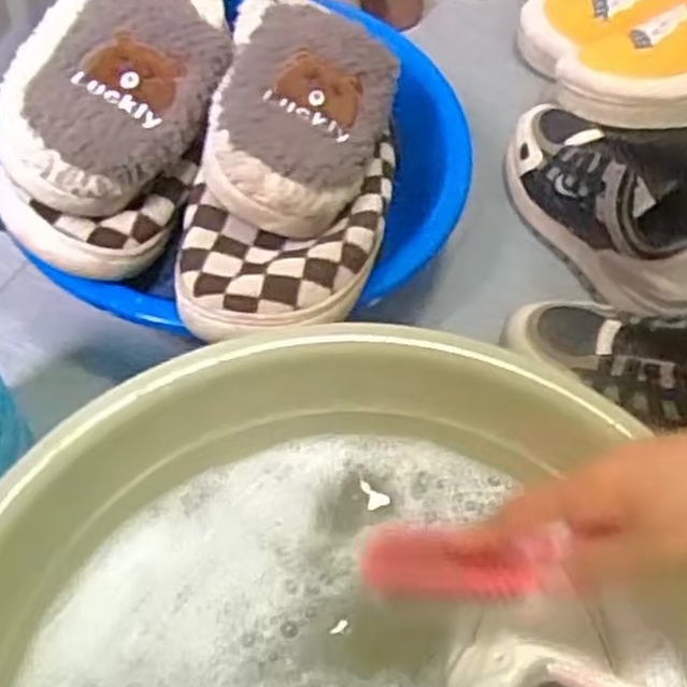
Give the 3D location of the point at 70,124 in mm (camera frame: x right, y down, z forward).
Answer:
(-160, -128, 508)

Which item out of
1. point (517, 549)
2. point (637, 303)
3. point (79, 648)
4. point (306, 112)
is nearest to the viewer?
point (517, 549)

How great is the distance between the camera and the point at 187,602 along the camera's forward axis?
17.53 inches

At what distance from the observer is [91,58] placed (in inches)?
21.37

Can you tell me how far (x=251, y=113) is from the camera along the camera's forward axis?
1.723 feet

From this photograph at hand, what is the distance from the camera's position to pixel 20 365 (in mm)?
626

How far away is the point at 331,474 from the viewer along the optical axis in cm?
49.5

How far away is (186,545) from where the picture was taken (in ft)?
1.52

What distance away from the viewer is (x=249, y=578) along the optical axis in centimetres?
45.3

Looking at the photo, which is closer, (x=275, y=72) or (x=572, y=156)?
(x=275, y=72)

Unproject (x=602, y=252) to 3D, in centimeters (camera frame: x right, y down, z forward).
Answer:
(20.3, -7.1, 65.4)

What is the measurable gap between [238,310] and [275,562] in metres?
0.15

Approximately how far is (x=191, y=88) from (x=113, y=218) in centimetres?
9.7

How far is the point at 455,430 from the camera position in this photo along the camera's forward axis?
0.49 metres

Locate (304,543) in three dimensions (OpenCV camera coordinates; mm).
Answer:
(-22, 112, 467)

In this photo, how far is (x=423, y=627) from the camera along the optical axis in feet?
1.46

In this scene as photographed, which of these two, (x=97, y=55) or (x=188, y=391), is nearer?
(x=188, y=391)

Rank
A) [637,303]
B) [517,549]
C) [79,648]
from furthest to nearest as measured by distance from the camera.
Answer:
[637,303] → [79,648] → [517,549]

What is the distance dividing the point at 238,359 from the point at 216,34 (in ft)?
0.75

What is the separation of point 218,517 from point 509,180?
0.42 meters

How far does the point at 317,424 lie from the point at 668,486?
220 millimetres

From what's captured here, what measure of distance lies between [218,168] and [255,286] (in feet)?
0.25

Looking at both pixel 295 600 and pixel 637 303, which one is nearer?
pixel 295 600
